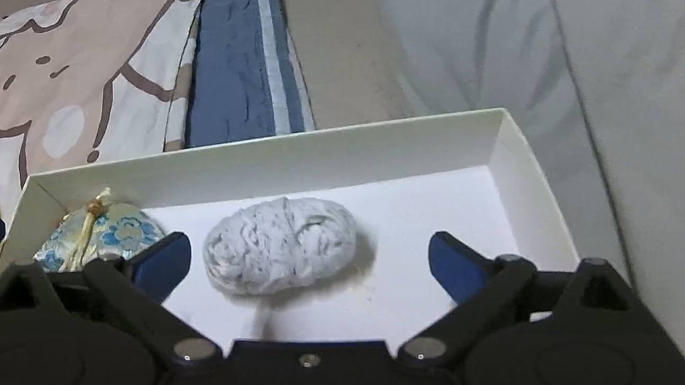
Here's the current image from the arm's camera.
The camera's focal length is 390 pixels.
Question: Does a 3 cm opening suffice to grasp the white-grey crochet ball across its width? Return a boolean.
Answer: false

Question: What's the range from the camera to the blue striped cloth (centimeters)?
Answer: About 33.0 cm.

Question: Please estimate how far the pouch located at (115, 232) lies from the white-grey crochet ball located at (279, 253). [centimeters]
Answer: They're about 10.3 cm apart.

